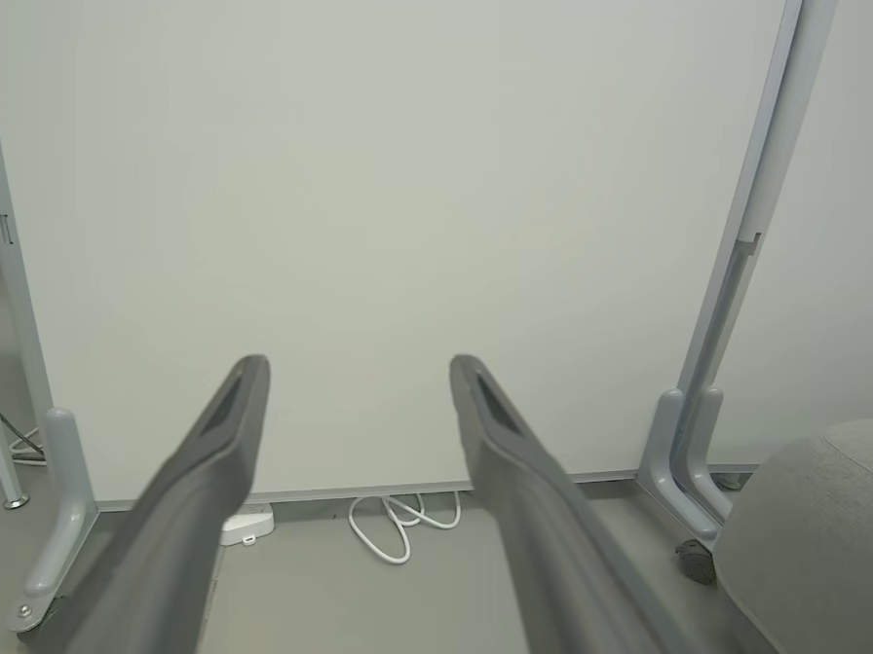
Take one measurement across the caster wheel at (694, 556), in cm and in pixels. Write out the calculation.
True span ≈ 7.4 cm
Edge pixels: (687, 540), (706, 584)
Span in pixels = √((706 - 687)² + (584 - 540)²) = 48 px
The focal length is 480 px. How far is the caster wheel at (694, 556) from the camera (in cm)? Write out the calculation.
Depth = focal length · true span / span in pixels = 480 · 7.4 / 48 = 74.0 cm
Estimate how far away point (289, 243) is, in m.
0.617
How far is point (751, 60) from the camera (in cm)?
60.3
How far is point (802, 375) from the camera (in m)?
0.818
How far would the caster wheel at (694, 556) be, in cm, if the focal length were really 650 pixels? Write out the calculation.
Depth = focal length · true span / span in pixels = 650 · 7.4 / 48 = 100.2 cm
